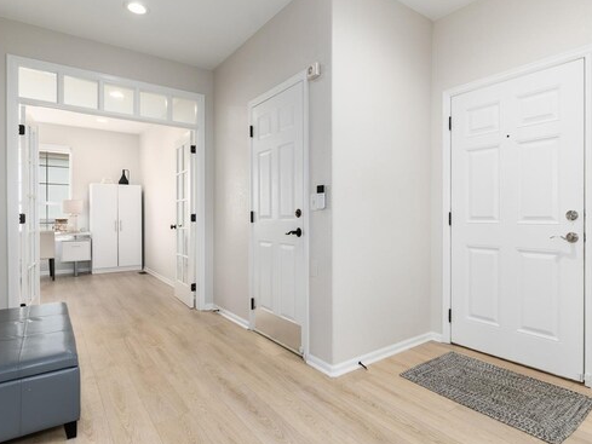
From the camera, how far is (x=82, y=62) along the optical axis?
11.7 feet

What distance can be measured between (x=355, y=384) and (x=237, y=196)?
215cm

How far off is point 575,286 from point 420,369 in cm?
114

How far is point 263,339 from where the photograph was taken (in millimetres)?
3237

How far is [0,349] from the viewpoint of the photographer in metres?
1.85

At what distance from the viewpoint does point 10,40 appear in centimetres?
327

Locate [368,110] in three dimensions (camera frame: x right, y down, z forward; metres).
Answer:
(0.54, -0.82, 2.69)

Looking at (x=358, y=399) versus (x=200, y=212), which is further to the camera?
(x=200, y=212)

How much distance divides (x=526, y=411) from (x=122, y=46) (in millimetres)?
4449

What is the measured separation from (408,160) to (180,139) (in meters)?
3.01

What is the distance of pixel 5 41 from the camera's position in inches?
128

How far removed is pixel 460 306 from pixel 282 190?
5.73ft

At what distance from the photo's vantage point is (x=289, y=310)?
2.97m

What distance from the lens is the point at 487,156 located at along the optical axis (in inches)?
108

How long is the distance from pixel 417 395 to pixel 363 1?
8.87ft

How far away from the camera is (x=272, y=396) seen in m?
2.21

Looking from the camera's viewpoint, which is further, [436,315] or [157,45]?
[157,45]

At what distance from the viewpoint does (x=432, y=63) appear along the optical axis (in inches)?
124

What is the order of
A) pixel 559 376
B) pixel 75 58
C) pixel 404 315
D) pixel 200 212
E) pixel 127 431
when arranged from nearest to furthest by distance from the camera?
1. pixel 127 431
2. pixel 559 376
3. pixel 404 315
4. pixel 75 58
5. pixel 200 212

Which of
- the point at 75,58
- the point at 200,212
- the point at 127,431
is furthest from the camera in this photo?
the point at 200,212

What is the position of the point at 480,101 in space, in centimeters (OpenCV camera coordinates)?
(143, -94, 277)

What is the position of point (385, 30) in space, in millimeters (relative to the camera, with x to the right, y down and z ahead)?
(693, -1469, 2793)

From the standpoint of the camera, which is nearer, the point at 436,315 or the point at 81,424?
the point at 81,424
